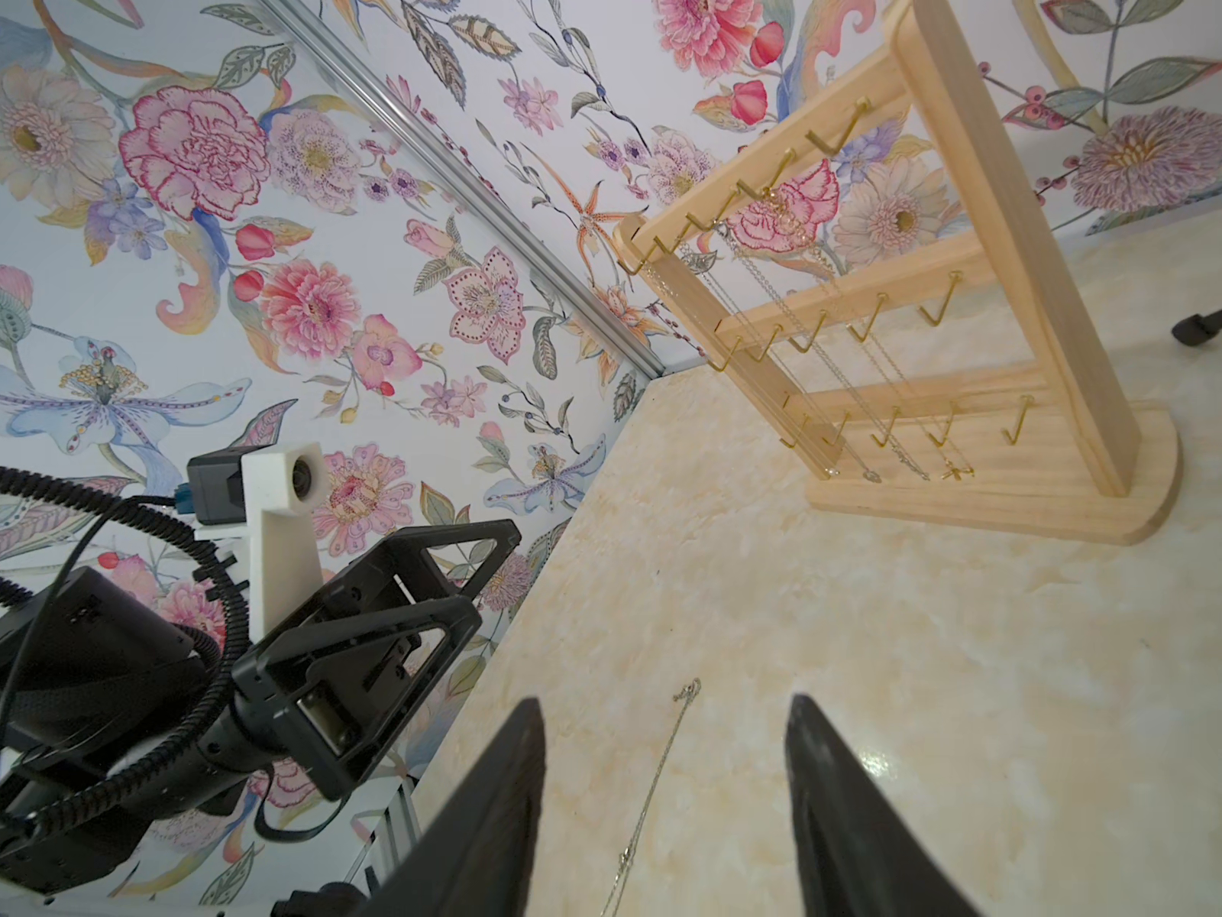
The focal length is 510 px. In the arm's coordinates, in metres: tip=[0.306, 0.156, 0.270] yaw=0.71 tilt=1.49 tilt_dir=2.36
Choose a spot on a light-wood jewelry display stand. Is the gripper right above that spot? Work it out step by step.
Light-wood jewelry display stand: pixel (1044, 447)
Going straight down, the gripper lands: below the picture
Offset right in the picture: about 0.120 m
Offset up in the picture: about 0.233 m
Picture right, in the arm's axes = (cos(yaw), sin(yaw)) = (cos(0.71), sin(0.71)) = (0.758, 0.652)
Picture up, in the arm's axes = (-sin(yaw), cos(yaw)) = (-0.652, 0.758)
Move = offset right * picture right + offset up * picture up = 0.120 * (0.758, 0.652) + 0.233 * (-0.652, 0.758) = (-0.061, 0.255) m
Goal = tip + move = (0.306, 0.156) + (-0.061, 0.255) = (0.245, 0.411) m
Distance to move = sqrt((-0.061)^2 + 0.255^2) = 0.262 m
Lined up (within 0.02 m)? 0.262 >= 0.02, so no
